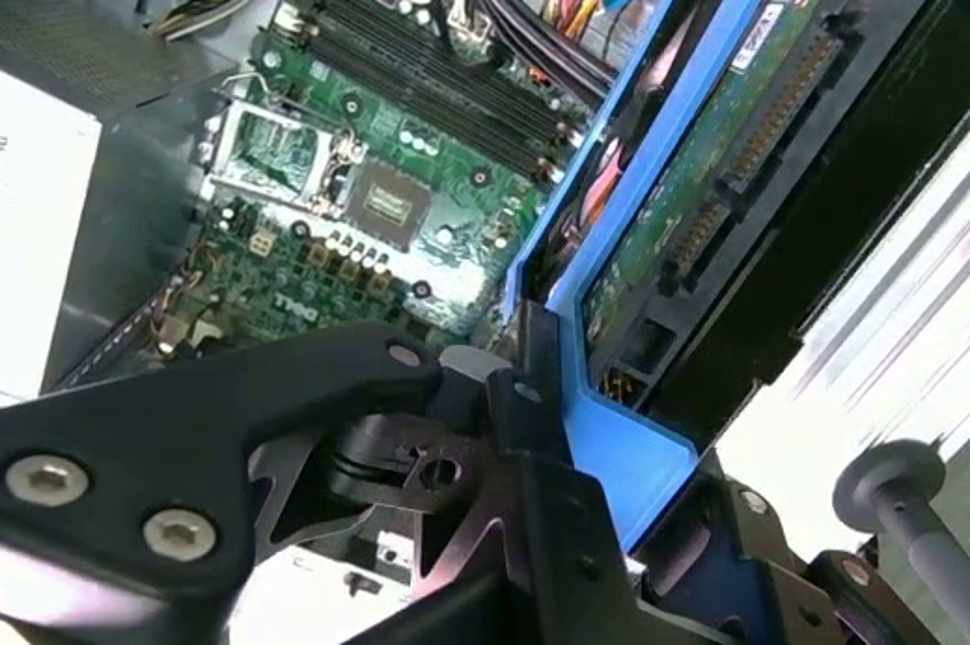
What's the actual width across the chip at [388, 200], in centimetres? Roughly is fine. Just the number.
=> 4
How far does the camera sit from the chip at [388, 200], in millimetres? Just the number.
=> 405
